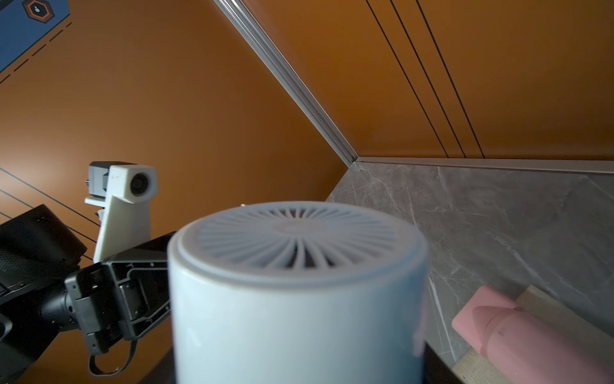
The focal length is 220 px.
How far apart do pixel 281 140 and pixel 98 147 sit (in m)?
0.47

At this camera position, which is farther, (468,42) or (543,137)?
(543,137)

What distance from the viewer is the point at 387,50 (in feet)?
1.36

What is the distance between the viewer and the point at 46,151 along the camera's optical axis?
47.7 cm

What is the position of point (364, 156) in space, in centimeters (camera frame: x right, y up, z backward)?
(22.9, 10.5, -76.9)

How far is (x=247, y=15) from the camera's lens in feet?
1.95

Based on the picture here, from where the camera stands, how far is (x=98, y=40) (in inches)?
19.37

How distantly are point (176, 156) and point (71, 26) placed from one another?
320mm

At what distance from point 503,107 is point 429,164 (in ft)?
0.58

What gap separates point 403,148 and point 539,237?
1.151ft

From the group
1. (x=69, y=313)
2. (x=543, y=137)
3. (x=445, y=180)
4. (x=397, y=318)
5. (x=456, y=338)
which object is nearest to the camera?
(x=397, y=318)

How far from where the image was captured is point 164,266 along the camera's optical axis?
0.18 metres

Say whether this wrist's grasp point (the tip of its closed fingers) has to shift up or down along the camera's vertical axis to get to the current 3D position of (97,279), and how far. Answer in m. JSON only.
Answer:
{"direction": "down", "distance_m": 0.019}

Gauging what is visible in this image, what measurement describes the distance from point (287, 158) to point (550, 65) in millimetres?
580

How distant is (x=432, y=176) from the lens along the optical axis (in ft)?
1.61

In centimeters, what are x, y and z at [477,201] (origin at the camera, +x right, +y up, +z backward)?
(32.0, -2.3, -38.8)

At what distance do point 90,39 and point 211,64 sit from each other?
0.26 metres

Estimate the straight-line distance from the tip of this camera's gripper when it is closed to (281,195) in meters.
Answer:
0.64

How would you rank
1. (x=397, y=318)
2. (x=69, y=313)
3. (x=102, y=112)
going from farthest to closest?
(x=102, y=112) > (x=69, y=313) > (x=397, y=318)

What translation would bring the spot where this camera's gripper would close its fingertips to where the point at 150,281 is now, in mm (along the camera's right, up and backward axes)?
(-127, -23, -87)

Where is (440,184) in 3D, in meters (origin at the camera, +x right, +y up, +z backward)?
(0.302, 0.006, -0.462)

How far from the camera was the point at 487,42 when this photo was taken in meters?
0.31

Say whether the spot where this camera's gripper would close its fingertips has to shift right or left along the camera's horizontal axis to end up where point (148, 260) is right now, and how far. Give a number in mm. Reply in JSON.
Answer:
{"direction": "left", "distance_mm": 124}

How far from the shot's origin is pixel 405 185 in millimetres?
528

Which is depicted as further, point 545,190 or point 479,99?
point 479,99

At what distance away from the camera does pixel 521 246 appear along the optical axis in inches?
12.03

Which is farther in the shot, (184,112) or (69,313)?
(184,112)
